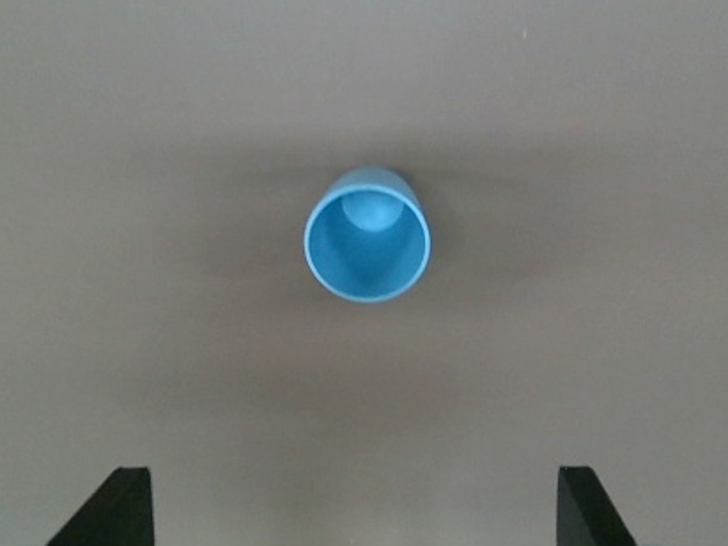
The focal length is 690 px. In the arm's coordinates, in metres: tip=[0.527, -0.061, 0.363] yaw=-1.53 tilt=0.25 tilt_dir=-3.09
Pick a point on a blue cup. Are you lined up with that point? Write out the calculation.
Blue cup: at (365, 233)
Going straight down, the gripper lands at: (384, 140)
Gap right in the picture ~ -0.016 m
Gap up in the picture ~ -0.070 m
Picture right, in the arm's axes = (cos(yaw), sin(yaw)) = (cos(-1.53), sin(-1.53)) = (0.041, -0.999)
Picture up, in the arm's axes = (-sin(yaw), cos(yaw)) = (0.999, 0.041)
Move = gap right * picture right + gap up * picture up = -0.016 * (0.041, -0.999) + (-0.070) * (0.999, 0.041) = (-0.071, 0.013) m
Goal = tip + move = (0.527, -0.061) + (-0.071, 0.013) = (0.456, -0.048) m
Distance to move = sqrt((-0.071)**2 + 0.013**2) = 0.072 m
Lined up (within 0.02 m)? 0.072 >= 0.02, so no
